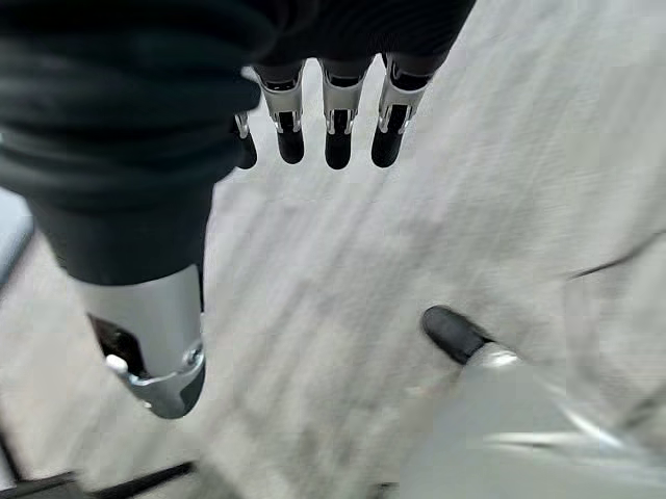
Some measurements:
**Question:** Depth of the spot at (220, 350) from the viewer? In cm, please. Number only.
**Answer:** 76.6

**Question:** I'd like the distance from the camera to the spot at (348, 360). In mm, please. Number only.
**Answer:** 624

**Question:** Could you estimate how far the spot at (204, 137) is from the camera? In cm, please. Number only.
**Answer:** 6.2

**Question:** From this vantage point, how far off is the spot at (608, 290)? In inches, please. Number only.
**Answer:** 19.2

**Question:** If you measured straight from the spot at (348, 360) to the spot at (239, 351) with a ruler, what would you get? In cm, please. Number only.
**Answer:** 26.1

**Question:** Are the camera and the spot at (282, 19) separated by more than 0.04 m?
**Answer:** Yes.

